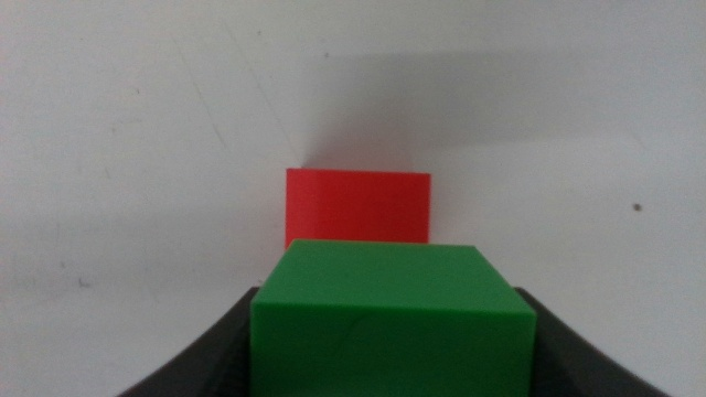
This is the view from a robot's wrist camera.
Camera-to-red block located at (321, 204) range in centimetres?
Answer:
17.8 cm
